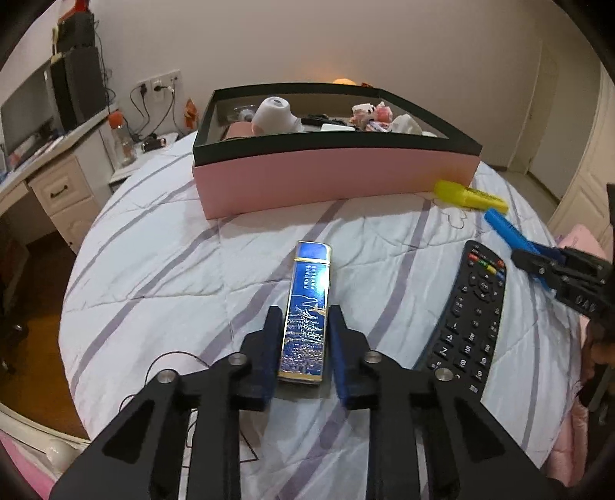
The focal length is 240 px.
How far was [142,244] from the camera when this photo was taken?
147 millimetres

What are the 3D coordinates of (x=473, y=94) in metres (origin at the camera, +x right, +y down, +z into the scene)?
(1.449, -1.337, 1.250)

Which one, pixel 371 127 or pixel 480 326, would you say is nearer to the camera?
pixel 480 326

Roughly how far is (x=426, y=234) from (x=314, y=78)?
1288 mm

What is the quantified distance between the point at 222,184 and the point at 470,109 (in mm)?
2279

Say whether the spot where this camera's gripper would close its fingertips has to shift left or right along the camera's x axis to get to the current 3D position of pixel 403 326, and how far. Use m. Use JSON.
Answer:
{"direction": "right", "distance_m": 0.055}

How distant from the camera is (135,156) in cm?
82.3

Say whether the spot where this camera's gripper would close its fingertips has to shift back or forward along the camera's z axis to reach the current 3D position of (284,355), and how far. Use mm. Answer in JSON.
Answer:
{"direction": "back", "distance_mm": 36}

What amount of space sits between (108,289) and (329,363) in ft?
0.48

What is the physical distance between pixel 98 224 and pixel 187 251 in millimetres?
120

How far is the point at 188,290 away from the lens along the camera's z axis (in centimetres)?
12.5

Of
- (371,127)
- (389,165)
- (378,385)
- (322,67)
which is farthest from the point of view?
(322,67)

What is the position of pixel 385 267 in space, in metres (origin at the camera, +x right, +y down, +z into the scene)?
(0.053, 0.009, 0.144)

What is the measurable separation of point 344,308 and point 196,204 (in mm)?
140

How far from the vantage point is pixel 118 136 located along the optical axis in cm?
69.1

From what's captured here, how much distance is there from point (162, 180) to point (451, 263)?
0.27m

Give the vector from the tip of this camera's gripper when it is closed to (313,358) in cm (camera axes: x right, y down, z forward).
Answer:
(0.5, 1.0, -3.6)

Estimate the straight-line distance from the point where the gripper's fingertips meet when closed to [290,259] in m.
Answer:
0.04

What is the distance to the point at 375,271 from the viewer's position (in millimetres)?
141

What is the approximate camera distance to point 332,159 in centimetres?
16.2

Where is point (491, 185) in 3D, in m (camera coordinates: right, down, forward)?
(0.261, -0.094, 0.237)

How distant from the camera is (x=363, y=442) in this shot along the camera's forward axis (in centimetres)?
7.7

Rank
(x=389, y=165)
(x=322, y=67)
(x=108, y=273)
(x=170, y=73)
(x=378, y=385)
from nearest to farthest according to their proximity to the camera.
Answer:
(x=378, y=385) → (x=108, y=273) → (x=389, y=165) → (x=170, y=73) → (x=322, y=67)

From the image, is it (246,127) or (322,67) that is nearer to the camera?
(246,127)

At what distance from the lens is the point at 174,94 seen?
861mm

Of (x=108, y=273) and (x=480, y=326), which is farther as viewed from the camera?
(x=108, y=273)

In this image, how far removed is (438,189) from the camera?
20.2 centimetres
